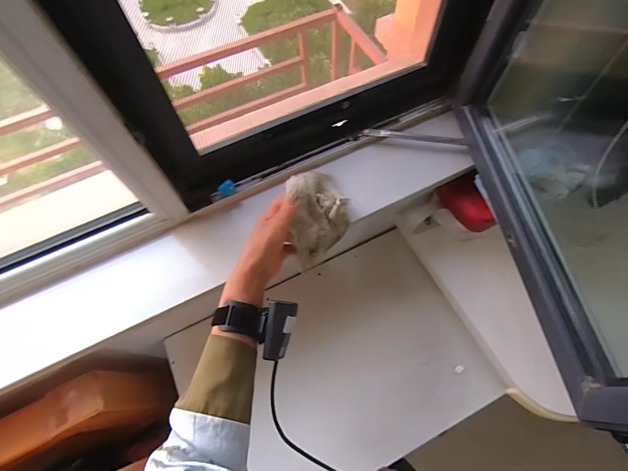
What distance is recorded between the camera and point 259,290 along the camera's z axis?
420mm

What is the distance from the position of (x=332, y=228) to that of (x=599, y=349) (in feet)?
1.235

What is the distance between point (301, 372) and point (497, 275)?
0.425 m

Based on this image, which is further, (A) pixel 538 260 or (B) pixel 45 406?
(B) pixel 45 406

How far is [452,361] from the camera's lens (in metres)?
0.646

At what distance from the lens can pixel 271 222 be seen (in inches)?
17.12

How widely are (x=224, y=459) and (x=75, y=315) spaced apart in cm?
89.3

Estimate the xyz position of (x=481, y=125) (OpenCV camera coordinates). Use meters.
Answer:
(0.279, -0.183, 0.546)

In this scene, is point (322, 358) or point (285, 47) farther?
point (285, 47)

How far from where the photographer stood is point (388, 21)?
202.6 cm

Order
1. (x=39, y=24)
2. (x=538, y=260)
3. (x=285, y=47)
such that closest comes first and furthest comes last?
(x=39, y=24)
(x=538, y=260)
(x=285, y=47)

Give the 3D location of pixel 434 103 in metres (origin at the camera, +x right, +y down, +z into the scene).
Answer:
(0.235, -0.257, 0.642)

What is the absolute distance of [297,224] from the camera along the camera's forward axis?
49.3cm

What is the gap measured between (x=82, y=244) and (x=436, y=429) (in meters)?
0.688

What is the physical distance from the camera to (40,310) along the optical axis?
89.9 cm

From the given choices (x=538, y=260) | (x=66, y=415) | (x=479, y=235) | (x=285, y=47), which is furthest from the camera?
(x=285, y=47)

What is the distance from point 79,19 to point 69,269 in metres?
0.373

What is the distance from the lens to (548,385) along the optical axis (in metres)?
0.554

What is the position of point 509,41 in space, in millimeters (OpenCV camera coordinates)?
(278, -276, 468)

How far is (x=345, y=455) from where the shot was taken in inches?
23.03

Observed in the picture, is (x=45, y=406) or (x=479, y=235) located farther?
(x=479, y=235)

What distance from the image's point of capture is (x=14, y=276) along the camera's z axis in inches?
19.79

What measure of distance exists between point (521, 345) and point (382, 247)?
325 mm
